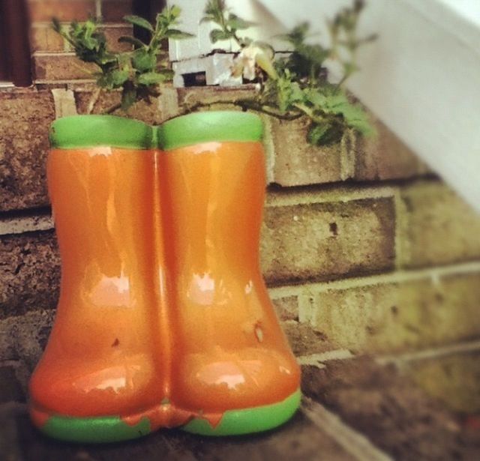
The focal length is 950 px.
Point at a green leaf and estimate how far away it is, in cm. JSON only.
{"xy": [151, 78], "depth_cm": 59.8}
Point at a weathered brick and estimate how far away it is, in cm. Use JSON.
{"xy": [327, 240], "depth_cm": 72.8}
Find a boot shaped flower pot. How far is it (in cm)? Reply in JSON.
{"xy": [160, 282], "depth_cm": 59.4}
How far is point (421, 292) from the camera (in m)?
0.756
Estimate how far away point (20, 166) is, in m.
0.656
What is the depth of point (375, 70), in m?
0.610
